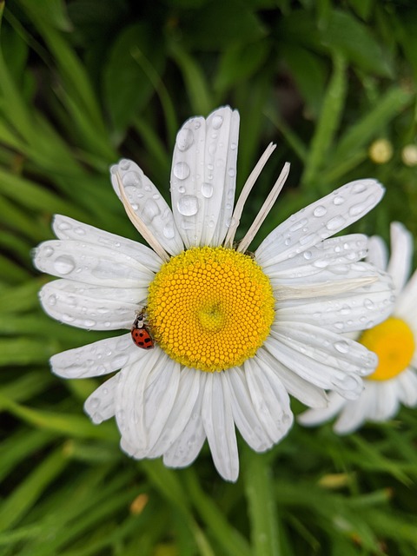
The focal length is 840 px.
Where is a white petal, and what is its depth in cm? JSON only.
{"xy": [205, 177], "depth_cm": 13.3}
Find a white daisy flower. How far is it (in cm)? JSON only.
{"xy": [215, 305], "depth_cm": 13.6}
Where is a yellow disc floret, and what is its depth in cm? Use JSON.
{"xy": [210, 307], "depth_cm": 13.6}
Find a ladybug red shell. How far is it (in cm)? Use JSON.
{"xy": [142, 333], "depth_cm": 13.0}
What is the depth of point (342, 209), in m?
0.13
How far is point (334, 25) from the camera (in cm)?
18.0
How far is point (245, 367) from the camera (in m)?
0.14
